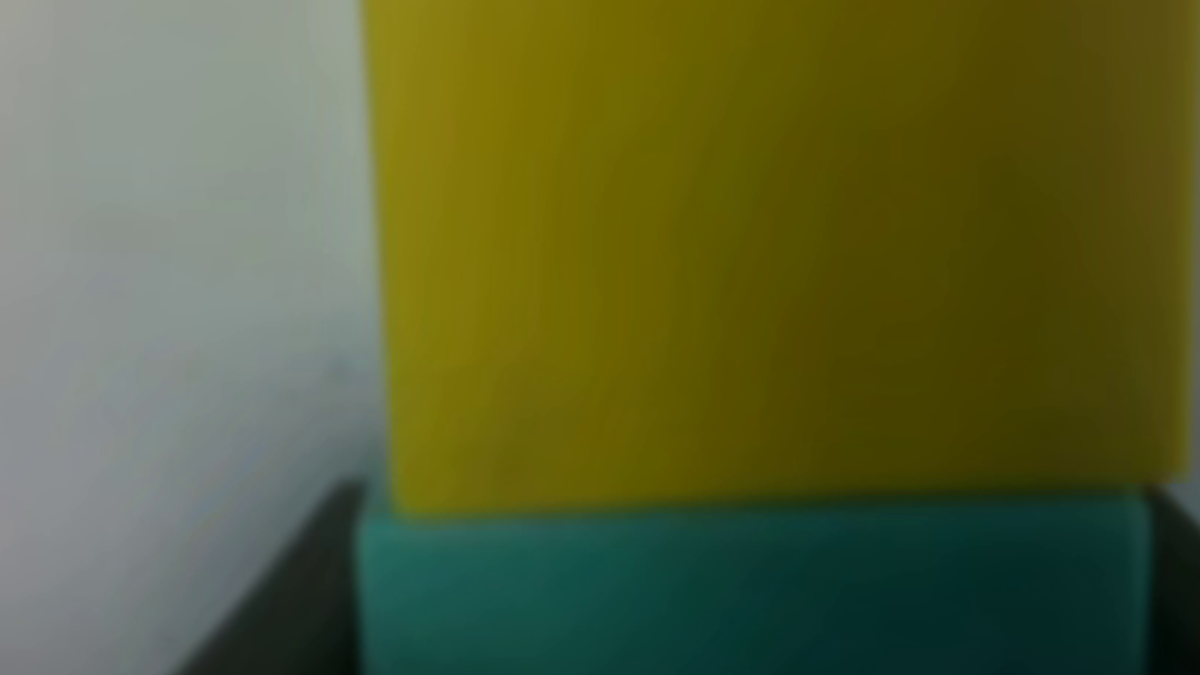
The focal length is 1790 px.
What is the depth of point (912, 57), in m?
0.10
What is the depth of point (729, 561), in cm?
10.1
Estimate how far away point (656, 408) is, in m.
0.10
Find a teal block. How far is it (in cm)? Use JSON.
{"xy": [747, 620], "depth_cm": 10.1}
